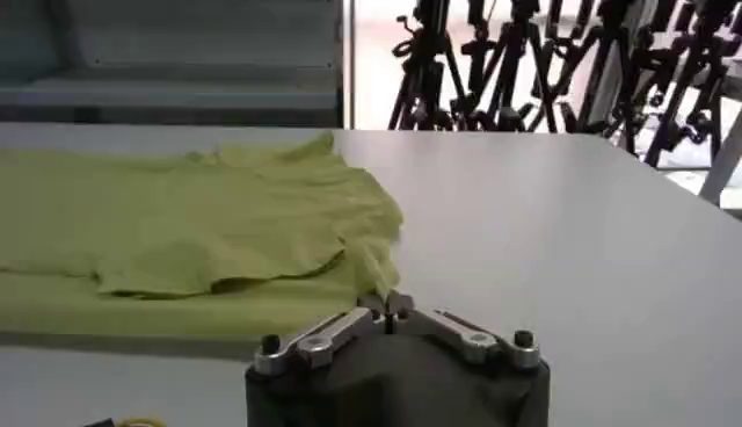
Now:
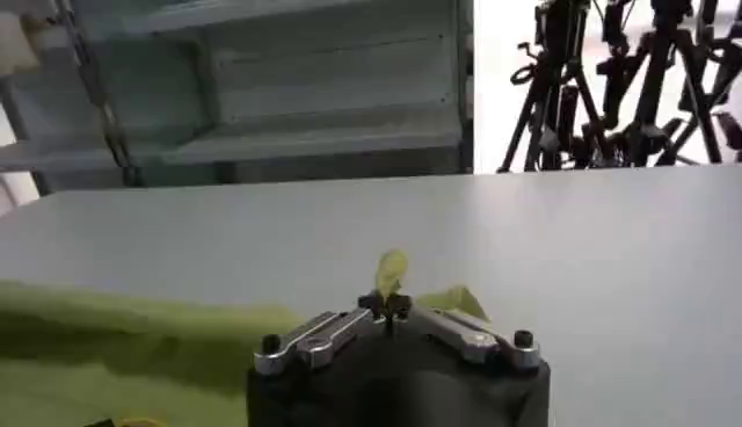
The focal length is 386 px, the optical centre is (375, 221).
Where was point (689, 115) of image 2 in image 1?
[539, 101]
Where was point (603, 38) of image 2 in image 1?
[469, 21]
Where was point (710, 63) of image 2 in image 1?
[555, 57]
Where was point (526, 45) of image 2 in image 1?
[404, 19]
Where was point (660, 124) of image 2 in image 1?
[515, 107]
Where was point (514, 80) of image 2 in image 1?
[396, 52]
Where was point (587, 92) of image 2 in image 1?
[455, 70]
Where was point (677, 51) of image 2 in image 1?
[528, 43]
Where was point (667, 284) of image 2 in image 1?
[427, 216]
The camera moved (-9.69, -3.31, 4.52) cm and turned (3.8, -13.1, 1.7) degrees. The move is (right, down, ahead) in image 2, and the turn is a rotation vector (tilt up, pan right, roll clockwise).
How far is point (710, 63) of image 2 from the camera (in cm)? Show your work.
Same point in image 1: (555, 57)
Lens distortion: small
Without the rotation = (555, 57) rotated by (-3.8, 13.1, -1.7) degrees = (665, 58)
Parallax in x = 665 - 710 = -45 px
Pixels from centre = 665 - 375 = 290 px
Depth = (focal length · move right - pixels from centre · move ahead) / parallax = (386 · (-9.69) - 290 · 4.52) / (-45) = (-3740.34 - 1310.8) / (-45) = -5051.14 / (-45) = 112.2 cm
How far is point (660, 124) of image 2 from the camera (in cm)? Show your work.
Same point in image 1: (515, 107)
Lens distortion: small
Without the rotation = (515, 107) rotated by (-3.8, 13.1, -1.7) degrees = (618, 117)
Parallax in x = 618 - 660 = -42 px
Pixels from centre = 618 - 375 = 243 px
Depth = (focal length · move right - pixels from centre · move ahead) / parallax = (386 · (-9.69) - 243 · 4.52) / (-42) = (-3740.34 - 1098.36) / (-42) = -4838.7 / (-42) = 115.2 cm
